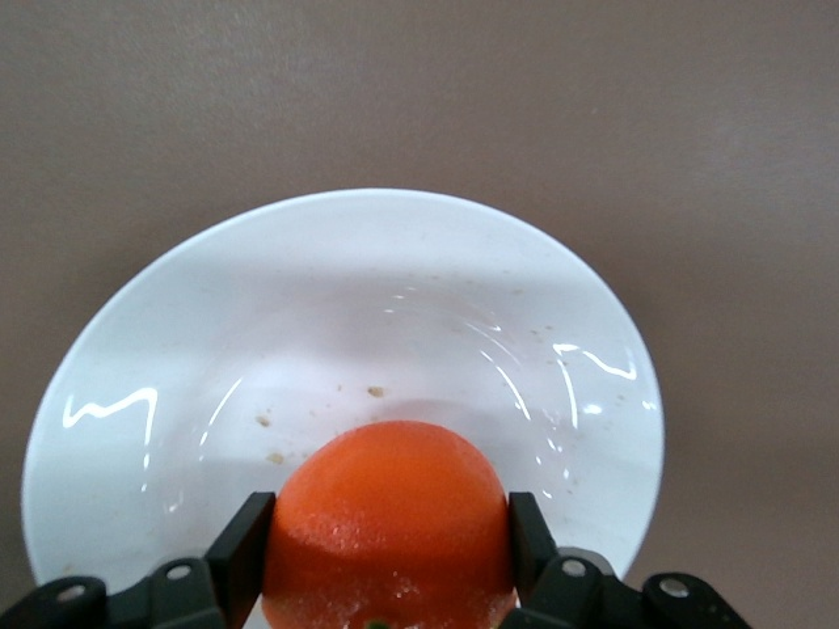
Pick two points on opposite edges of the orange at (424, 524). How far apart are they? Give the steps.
Real span ~ 6.4 cm
Opposite edges: (272, 524), (507, 524)
Span in the image = 507 - 272 = 235 px
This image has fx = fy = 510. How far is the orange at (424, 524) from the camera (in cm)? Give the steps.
Distance = focal length * real span / span in the image = 510 * 6.4 / 235 = 13.9 cm
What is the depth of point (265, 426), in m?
0.201
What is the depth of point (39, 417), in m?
0.156
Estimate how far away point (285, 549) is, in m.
0.131
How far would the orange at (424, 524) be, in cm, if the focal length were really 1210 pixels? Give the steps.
Distance = focal length * real span / span in the image = 1210 * 6.4 / 235 = 33.0 cm
